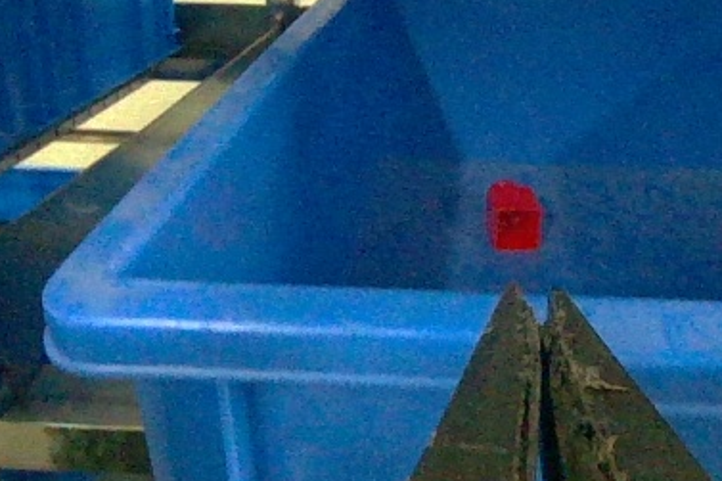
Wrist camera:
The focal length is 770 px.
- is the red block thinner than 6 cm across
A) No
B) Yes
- B
